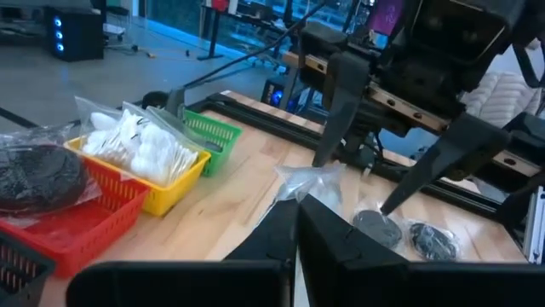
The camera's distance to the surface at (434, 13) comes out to 0.16 m.
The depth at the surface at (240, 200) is 0.43 m.
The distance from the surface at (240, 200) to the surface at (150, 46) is 4.33 m.
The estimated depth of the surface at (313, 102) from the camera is 2.91 m.
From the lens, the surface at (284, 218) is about 0.08 m away.
